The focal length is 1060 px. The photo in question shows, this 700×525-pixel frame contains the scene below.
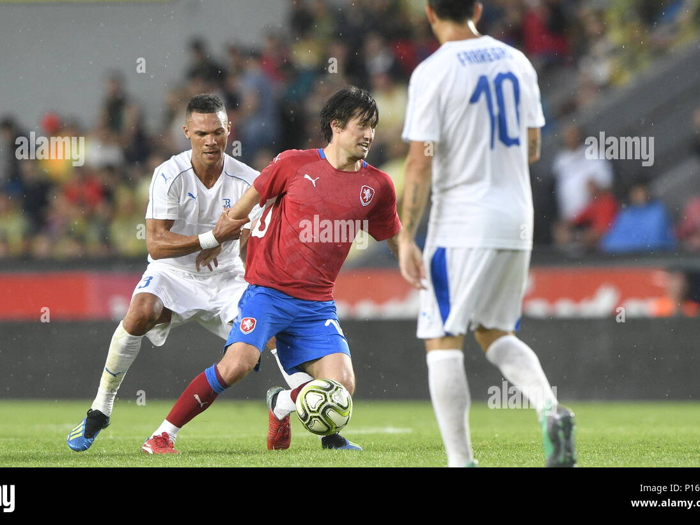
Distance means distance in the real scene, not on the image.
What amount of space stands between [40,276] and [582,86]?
7.20 metres

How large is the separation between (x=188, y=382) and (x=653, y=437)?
17.4ft

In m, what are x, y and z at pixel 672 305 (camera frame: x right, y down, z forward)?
(3.28, 0.44, 10.85)

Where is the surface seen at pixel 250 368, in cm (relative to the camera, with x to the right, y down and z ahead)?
(-54, 57, 573)

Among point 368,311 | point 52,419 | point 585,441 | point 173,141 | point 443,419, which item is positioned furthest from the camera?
point 173,141

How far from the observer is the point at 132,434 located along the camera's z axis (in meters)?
7.40

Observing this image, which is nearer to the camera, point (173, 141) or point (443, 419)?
point (443, 419)

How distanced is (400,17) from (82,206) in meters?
4.94

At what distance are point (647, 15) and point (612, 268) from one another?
459 cm

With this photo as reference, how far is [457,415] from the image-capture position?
14.4ft

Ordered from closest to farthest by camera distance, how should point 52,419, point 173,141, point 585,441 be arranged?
point 585,441
point 52,419
point 173,141

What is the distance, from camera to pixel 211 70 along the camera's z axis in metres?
14.3

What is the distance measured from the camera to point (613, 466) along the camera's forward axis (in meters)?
4.92

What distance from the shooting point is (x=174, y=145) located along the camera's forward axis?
1370cm

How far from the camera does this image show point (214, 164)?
258 inches

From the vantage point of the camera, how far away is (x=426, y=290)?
4463 mm

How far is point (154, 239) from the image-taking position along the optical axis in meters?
6.29

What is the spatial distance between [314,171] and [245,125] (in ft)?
25.5

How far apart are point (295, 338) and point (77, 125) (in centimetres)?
1029

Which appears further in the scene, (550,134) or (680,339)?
(550,134)

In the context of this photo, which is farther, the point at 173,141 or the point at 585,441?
the point at 173,141

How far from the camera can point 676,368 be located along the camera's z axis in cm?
1036

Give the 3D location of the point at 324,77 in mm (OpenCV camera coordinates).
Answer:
(-338, -2443, 14004)
